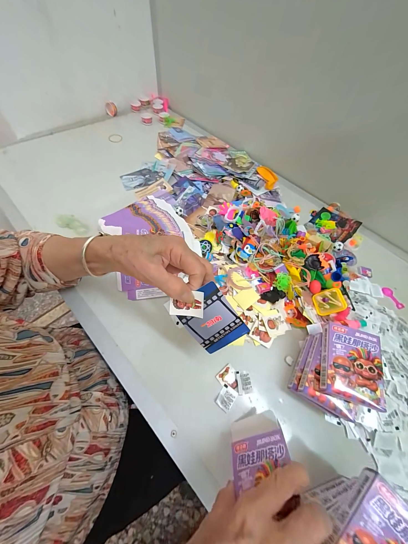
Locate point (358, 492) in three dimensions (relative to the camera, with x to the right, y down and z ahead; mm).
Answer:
(152, 216, 193)

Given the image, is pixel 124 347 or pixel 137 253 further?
pixel 124 347

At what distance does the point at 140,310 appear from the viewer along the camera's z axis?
348 millimetres

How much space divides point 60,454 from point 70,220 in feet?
1.30

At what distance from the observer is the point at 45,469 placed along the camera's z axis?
0.664 feet

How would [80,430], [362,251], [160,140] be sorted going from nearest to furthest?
[80,430] → [362,251] → [160,140]

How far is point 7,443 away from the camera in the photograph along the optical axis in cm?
17.5

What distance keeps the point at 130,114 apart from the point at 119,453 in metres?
0.94

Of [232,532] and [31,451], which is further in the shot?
[31,451]

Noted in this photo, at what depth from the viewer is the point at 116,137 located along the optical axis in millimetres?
624

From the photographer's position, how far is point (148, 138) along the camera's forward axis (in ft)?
2.09

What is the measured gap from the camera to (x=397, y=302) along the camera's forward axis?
39.9 centimetres

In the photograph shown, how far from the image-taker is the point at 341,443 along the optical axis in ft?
0.91

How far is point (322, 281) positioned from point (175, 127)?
685 mm

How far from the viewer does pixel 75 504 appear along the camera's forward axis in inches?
9.78

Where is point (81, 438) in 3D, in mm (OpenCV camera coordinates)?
(-164, 223, 263)

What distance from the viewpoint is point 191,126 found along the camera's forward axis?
2.285ft

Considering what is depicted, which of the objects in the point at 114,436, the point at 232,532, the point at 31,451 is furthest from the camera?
the point at 114,436

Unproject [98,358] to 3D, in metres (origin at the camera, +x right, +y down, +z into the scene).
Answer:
(-0.185, 0.151, 0.345)

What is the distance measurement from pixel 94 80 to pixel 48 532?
1040 mm

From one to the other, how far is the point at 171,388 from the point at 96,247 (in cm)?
22.6

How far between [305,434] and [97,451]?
29.5 cm

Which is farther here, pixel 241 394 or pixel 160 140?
pixel 160 140
